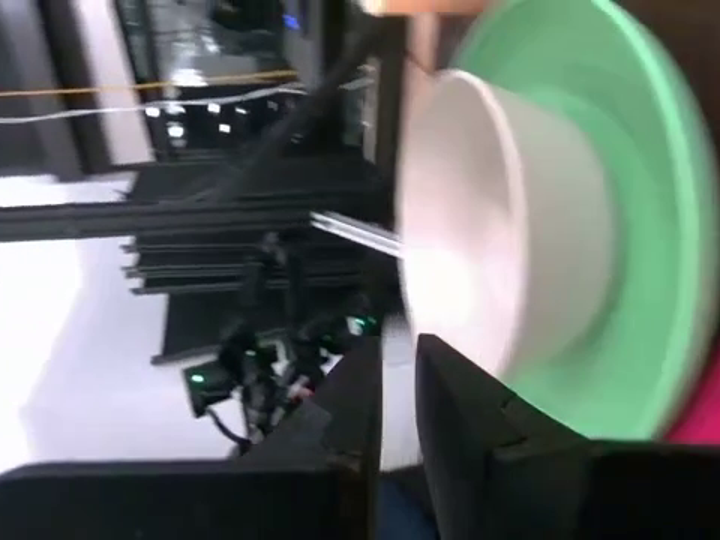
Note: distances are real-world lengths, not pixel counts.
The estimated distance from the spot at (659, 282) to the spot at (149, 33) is 3.5m.
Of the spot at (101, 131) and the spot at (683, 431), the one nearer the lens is the spot at (683, 431).
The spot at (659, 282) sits 0.2m from the camera.
